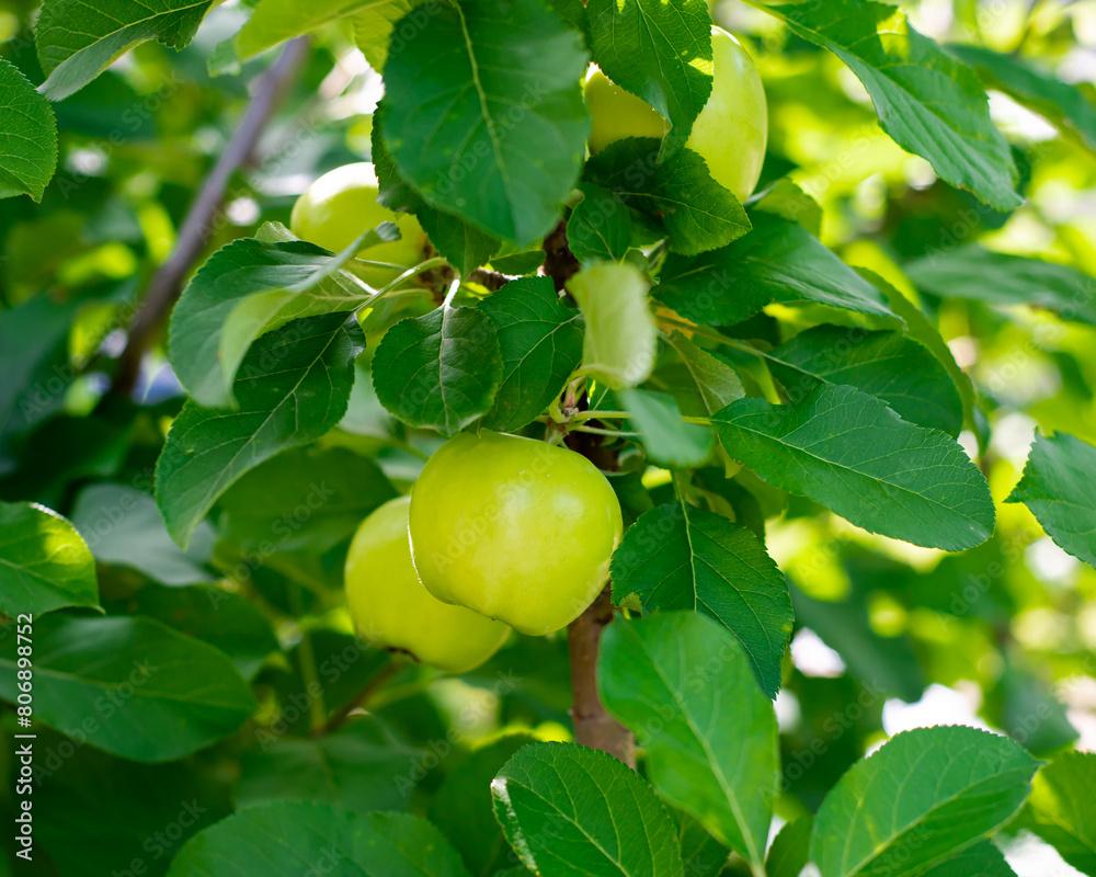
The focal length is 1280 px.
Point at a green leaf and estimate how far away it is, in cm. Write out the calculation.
Position in the image: (864, 465)
Endpoints: (719, 412), (993, 517)
Apparent size = √((993 - 719)² + (517 - 412)²) = 293 px
True size ≈ 9.3 cm
Distance from the camera = focal length · true size / apparent size = 1280 · 9.3 / 293 = 40.6 cm
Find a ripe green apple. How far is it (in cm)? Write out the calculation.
Position in the image: (514, 530)
Endpoints: (415, 483), (606, 571)
Apparent size = √((606 - 415)² + (571 - 483)²) = 210 px
True size ≈ 6.8 cm
Distance from the camera = focal length · true size / apparent size = 1280 · 6.8 / 210 = 41.4 cm
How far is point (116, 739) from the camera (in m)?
0.51
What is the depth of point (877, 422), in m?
0.41
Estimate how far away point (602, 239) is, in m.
0.41
